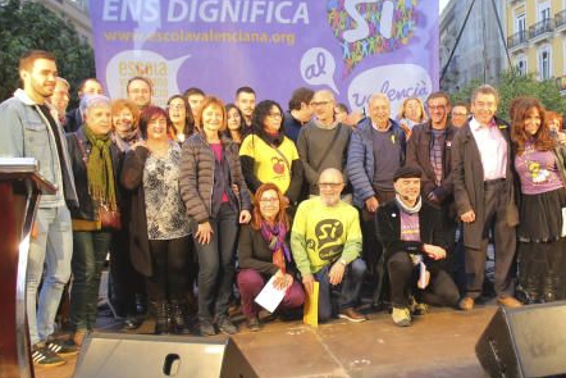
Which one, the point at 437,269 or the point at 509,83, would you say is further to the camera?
the point at 509,83

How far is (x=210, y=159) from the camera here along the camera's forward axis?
3920 millimetres

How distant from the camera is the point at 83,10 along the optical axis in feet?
125

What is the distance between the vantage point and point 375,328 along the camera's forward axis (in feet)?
12.4

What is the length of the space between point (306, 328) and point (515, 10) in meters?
28.7

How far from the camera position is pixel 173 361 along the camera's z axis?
89.7 inches

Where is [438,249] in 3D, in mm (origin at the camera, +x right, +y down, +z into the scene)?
(1034, 400, 3926)

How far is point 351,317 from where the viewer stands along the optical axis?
4110 millimetres

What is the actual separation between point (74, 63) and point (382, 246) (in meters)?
12.5

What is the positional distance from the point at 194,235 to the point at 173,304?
49cm

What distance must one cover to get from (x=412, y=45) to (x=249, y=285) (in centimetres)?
360

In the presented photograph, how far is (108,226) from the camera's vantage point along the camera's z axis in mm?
4069

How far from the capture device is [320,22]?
6378mm

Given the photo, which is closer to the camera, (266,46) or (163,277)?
(163,277)

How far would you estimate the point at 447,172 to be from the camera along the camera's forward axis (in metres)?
4.31

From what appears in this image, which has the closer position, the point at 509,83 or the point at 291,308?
the point at 291,308

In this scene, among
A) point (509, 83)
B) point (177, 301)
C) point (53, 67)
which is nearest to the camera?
point (53, 67)

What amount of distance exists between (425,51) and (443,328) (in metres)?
3.75

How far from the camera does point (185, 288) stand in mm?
4105

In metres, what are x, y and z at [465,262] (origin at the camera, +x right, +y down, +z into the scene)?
(1.37, 0.55, 4.39)

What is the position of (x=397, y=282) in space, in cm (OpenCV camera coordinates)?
(75, 61, 388)

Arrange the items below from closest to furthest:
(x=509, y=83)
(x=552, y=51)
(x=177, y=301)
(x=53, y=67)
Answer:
1. (x=53, y=67)
2. (x=177, y=301)
3. (x=509, y=83)
4. (x=552, y=51)

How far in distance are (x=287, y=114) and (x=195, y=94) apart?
1.02 meters
